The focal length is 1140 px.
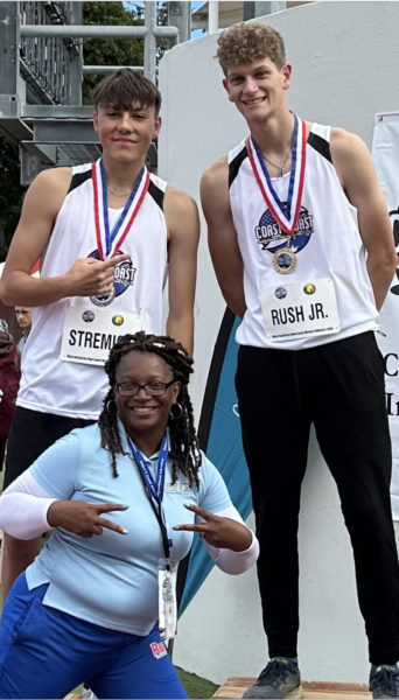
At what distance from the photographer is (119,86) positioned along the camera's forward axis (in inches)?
135

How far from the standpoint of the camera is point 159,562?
2.85 metres

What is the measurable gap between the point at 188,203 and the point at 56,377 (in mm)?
684

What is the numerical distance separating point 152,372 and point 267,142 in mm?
955

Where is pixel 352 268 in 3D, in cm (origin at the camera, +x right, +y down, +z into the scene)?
(46, -24, 341)

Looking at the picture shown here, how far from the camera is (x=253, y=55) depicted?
3396mm

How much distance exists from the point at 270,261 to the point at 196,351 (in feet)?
5.60

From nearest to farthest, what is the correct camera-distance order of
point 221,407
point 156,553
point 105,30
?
point 156,553
point 221,407
point 105,30

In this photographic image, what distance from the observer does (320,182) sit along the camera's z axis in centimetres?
346

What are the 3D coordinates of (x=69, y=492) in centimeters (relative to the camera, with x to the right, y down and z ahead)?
(-33, 36, 286)

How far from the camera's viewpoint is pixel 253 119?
136 inches

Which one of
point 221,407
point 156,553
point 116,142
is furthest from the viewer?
point 221,407

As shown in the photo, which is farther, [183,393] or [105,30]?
[105,30]

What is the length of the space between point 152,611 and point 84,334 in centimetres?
90

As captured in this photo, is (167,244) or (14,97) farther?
(14,97)

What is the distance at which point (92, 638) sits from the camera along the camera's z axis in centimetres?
283

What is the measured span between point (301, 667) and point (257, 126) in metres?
2.34

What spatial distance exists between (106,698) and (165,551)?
1.49ft

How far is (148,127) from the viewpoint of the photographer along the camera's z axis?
11.3 feet

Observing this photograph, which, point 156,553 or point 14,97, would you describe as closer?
point 156,553

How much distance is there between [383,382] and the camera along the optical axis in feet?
11.5

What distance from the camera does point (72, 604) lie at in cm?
283

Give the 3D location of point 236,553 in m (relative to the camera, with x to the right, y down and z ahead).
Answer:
(0.10, 0.53, 2.98)
